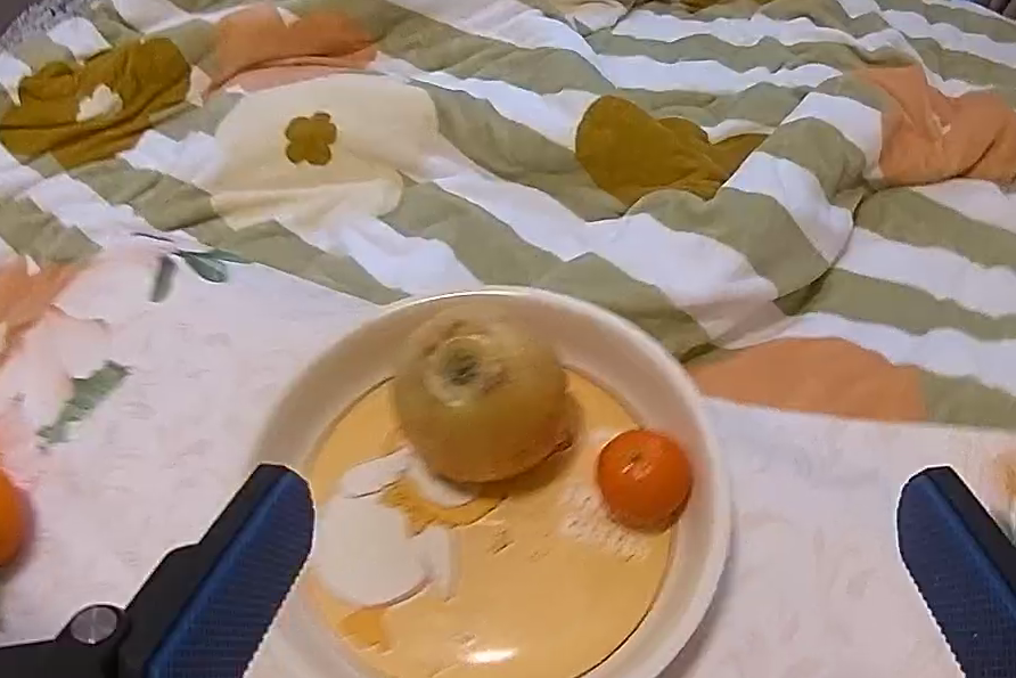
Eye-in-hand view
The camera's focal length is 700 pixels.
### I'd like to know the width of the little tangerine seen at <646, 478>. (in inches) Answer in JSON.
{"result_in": 1.4}

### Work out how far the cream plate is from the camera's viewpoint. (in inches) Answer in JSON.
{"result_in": 12.4}

